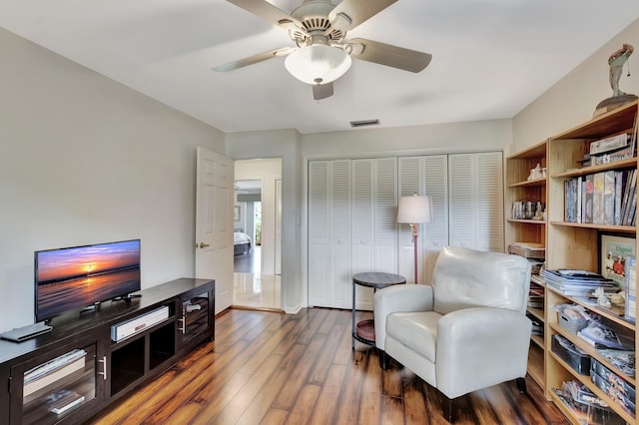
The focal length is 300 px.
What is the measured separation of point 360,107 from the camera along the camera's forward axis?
3.03 metres

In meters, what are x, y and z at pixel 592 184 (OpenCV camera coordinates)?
(1.58, -0.16, 1.73)

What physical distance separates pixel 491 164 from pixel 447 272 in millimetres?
1710

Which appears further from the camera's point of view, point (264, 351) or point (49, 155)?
point (264, 351)

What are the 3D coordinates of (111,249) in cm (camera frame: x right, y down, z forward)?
(-153, 28, 221)

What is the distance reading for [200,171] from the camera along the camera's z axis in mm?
3270

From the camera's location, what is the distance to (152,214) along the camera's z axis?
280 centimetres

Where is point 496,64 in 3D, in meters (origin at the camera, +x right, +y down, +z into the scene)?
(1.28, -1.07, 2.17)

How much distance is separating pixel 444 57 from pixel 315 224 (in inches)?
96.3

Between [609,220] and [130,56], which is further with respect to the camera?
[130,56]

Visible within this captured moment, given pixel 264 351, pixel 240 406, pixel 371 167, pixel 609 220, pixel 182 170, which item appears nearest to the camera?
pixel 609 220

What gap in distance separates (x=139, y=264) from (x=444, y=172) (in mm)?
3300

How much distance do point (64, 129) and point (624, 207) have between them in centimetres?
339

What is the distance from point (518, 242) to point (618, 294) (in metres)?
1.52

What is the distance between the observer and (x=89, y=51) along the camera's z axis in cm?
200

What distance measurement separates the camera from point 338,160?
12.8 ft

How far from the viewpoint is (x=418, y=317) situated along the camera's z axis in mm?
2236

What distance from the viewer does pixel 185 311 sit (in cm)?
256

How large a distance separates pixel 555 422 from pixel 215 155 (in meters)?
3.68

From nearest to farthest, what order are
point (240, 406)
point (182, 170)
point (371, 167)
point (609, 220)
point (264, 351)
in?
point (609, 220) → point (240, 406) → point (264, 351) → point (182, 170) → point (371, 167)

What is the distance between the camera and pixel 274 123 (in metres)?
3.56

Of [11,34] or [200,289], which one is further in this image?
[200,289]

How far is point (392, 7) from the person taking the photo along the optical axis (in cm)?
156
